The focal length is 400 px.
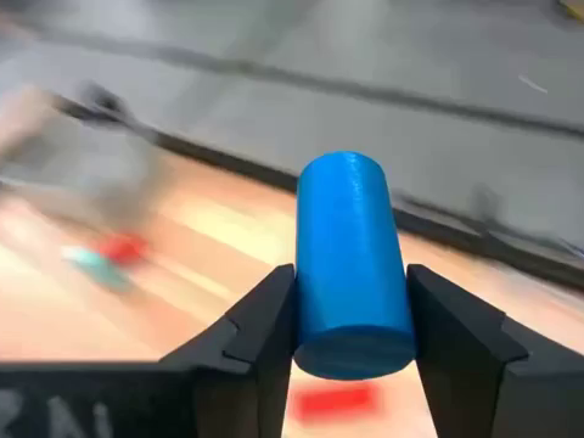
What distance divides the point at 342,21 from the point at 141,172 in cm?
234.3

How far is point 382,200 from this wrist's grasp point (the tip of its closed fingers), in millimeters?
25

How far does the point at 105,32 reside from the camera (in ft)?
9.82

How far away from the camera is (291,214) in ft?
1.65

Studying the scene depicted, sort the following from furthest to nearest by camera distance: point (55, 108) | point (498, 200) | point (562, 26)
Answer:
point (562, 26) > point (498, 200) > point (55, 108)

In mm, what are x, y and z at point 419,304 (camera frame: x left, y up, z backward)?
(-29, -19, -88)

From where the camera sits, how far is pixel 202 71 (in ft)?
7.88

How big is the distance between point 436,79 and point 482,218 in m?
1.76

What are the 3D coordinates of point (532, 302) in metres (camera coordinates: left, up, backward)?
(-0.236, -0.082, -0.372)

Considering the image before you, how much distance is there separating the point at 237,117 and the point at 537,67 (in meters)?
1.51

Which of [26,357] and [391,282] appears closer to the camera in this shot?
[391,282]

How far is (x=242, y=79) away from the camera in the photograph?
2268mm

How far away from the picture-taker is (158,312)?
45.4 cm

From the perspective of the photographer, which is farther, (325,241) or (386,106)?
(386,106)

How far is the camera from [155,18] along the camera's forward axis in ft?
9.82

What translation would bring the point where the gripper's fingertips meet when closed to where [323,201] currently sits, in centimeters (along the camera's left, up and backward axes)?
(0.8, 2.2, -0.2)

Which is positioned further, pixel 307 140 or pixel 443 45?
pixel 443 45

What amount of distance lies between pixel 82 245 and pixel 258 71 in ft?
6.47

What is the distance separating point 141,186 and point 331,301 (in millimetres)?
502

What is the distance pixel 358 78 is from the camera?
81.57 inches

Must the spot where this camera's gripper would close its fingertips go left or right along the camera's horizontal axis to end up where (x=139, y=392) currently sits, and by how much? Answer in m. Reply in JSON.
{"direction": "left", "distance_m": 0.029}

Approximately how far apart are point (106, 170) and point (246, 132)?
1396mm

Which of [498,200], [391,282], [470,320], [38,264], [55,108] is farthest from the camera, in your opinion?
[498,200]

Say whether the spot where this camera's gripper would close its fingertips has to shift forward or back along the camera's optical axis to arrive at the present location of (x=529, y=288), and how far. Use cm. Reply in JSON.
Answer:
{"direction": "forward", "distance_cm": 27.2}

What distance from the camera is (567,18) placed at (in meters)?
2.03

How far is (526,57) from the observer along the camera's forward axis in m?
1.91

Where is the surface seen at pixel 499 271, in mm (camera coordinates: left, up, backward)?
(-217, -55, -398)
